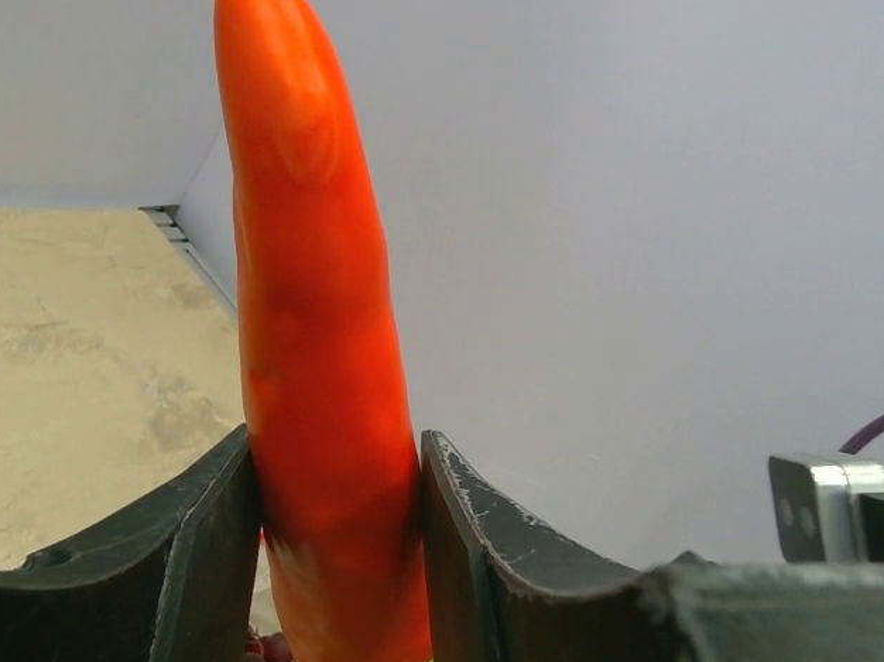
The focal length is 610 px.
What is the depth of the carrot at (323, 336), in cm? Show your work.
Physical span ≈ 2.7 cm
Edges: (240, 349), (396, 326)
Span in the image = √((396 - 240)² + (349 - 326)²) = 158 px
Depth = focal length · physical span / span in the image = 610 · 2.7 / 158 = 10.4 cm
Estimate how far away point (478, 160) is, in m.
0.59
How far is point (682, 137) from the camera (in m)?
0.49
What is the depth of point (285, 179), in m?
0.09
